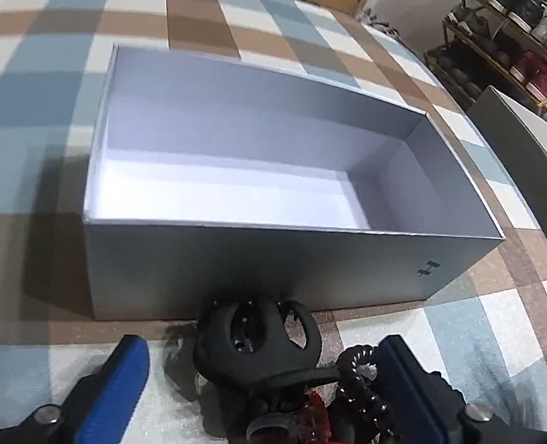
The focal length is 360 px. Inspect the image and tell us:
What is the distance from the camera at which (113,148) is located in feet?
0.570

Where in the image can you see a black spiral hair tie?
(360,386)

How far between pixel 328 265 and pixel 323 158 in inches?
4.35

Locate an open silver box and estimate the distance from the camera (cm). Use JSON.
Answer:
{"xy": [263, 265], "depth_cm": 11.7}

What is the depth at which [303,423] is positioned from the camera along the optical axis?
11.3cm

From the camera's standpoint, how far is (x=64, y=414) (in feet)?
0.207

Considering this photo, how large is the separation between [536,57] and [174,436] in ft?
5.313

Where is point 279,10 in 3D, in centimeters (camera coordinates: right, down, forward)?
(1.0, -27.8, 42.1)

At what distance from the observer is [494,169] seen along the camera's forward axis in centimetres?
37.7

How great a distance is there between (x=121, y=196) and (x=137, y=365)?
9.4 centimetres

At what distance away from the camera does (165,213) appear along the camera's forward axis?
0.549ft

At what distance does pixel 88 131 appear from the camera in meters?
0.183

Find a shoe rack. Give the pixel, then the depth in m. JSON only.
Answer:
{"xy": [526, 29], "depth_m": 1.040}

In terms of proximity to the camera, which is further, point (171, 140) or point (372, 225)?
point (372, 225)

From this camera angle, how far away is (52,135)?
0.172 m

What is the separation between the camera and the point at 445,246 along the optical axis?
142mm

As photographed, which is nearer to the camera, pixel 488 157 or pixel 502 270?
pixel 502 270

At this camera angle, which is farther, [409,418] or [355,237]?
[355,237]

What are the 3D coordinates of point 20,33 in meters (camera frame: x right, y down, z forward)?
(-0.209, -0.164, 0.220)

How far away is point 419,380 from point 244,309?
6.8 cm
